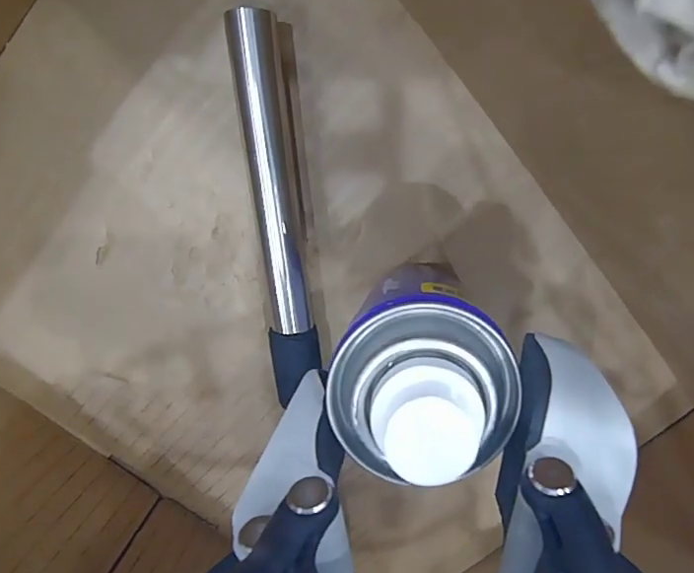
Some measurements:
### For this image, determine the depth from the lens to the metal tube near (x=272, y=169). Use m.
0.171

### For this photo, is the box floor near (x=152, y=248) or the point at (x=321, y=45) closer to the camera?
point at (x=321, y=45)

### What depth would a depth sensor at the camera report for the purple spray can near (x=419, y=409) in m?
0.084

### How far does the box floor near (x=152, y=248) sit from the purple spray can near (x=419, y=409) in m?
0.147

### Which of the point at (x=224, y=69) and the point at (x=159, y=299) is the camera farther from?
point at (x=159, y=299)

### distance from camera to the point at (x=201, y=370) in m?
0.214

